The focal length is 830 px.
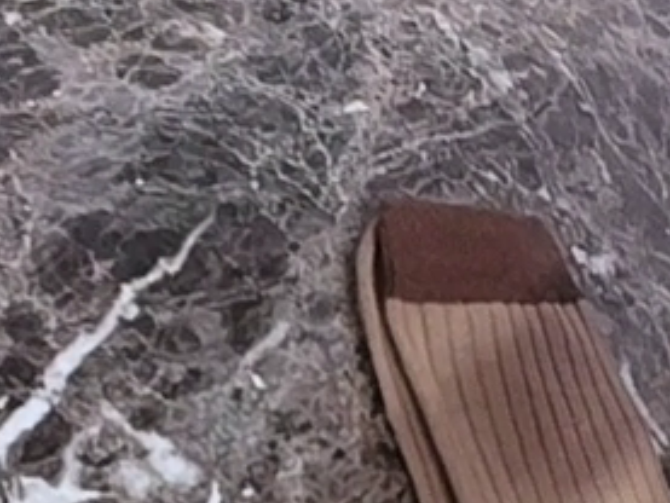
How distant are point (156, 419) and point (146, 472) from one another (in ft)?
0.044

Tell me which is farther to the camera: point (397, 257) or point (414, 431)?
point (397, 257)

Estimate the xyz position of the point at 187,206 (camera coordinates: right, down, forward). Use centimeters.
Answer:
(-3.9, -1.2, 22.1)

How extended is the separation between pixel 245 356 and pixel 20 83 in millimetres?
103

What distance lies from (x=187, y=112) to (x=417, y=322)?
0.090 meters

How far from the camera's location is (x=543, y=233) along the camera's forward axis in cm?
26.7

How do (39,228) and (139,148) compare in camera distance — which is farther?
(139,148)

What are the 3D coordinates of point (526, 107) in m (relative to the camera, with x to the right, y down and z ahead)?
(0.070, -0.054, 0.301)

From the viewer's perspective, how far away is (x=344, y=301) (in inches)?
8.84

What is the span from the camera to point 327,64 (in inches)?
10.74

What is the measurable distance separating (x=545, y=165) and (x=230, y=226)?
12.3 cm

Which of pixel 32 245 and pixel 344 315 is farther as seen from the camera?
pixel 344 315

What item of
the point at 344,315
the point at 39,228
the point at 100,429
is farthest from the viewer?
the point at 344,315

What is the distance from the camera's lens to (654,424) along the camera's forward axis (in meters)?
0.245

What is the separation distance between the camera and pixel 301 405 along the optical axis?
0.203 metres

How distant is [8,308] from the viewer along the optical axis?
0.615 feet

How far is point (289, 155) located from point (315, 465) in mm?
94

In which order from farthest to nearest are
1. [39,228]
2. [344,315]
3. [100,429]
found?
1. [344,315]
2. [39,228]
3. [100,429]

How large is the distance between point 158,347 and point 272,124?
0.084 meters

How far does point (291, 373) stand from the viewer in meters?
0.207

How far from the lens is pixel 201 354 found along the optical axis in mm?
200

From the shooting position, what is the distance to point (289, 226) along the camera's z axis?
23.1 centimetres

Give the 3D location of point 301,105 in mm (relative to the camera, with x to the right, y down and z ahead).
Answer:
(-11, -46, 258)
